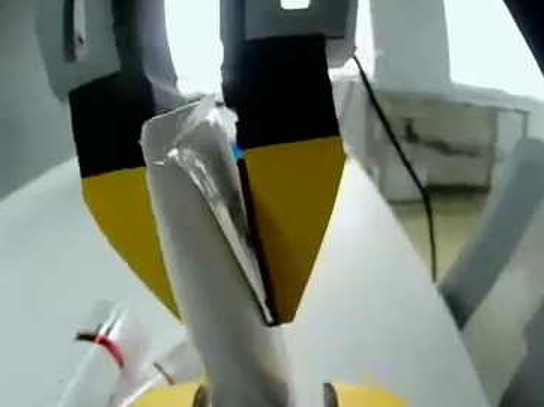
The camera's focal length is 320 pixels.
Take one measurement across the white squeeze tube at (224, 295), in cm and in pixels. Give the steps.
True size ≈ 2.0 cm
Opposite edges: (179, 307), (262, 286)
Apparent size = sqrt((262 - 179)^2 + (307 - 286)^2) = 86 px
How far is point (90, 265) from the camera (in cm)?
38.4
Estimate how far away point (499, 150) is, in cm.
166.8
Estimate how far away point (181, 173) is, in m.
0.057
